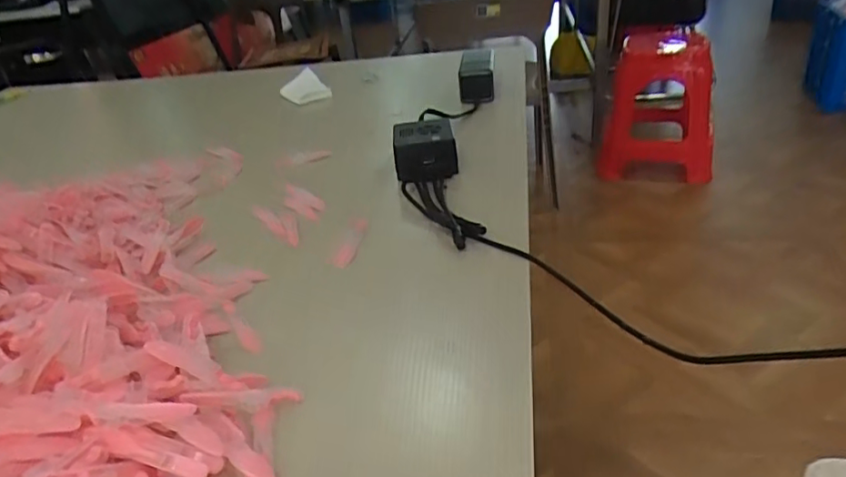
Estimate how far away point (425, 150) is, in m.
0.709
